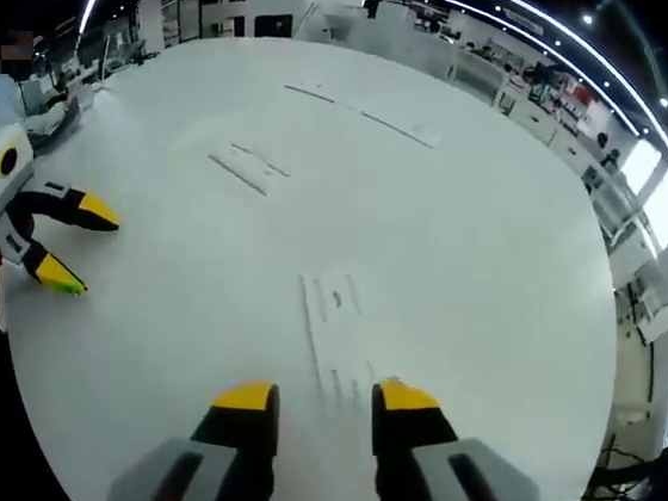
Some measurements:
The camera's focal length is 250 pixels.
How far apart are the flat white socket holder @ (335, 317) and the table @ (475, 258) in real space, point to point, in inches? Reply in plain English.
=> I'd say 5.8in.
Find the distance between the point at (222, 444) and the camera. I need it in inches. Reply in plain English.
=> Roughly 2.2in from the viewpoint.
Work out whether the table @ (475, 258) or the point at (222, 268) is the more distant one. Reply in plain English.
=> Farther: the table @ (475, 258)
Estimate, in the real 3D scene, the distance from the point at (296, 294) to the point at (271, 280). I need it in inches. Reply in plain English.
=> It's about 0.8in.
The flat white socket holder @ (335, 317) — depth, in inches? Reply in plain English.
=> It's 6.4in away.
